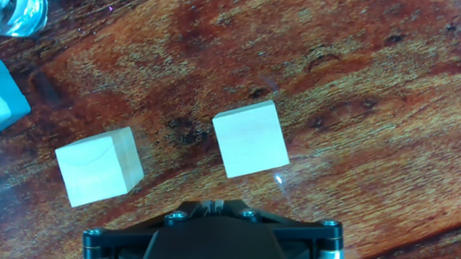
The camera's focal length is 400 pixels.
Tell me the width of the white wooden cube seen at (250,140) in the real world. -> 6.0 cm
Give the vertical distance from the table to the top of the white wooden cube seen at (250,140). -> 6.0 cm
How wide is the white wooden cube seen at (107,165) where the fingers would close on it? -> 7.8 cm
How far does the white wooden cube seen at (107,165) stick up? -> 6.1 cm
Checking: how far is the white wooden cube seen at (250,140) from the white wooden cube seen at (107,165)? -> 13.8 cm
